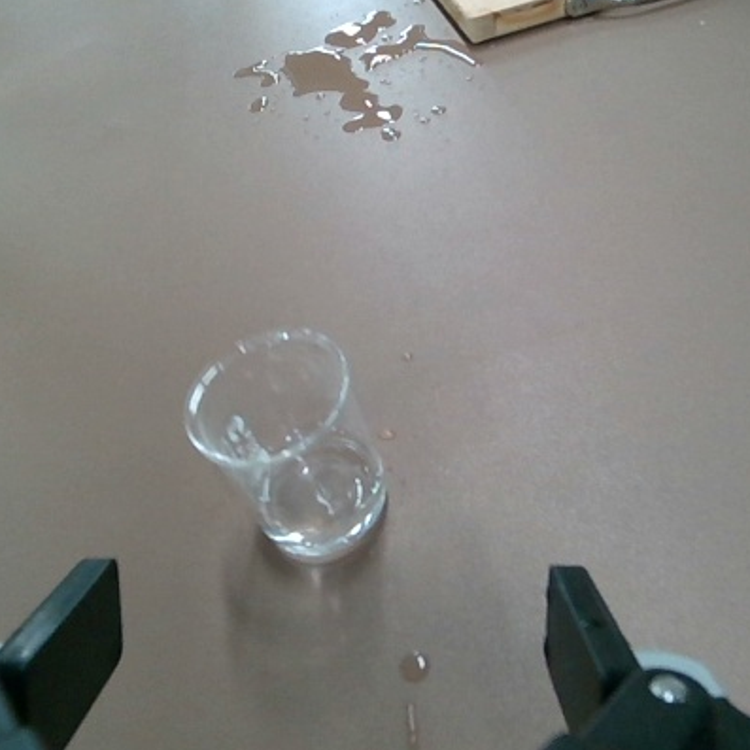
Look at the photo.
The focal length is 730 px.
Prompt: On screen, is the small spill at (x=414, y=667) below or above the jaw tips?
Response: Below

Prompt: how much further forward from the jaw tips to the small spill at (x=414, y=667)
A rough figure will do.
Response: ~3 centimeters

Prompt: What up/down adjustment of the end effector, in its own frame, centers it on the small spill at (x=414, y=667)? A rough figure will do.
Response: Down 4 centimeters

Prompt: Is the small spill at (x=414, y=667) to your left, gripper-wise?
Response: No

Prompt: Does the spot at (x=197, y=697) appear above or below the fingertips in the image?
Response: Below

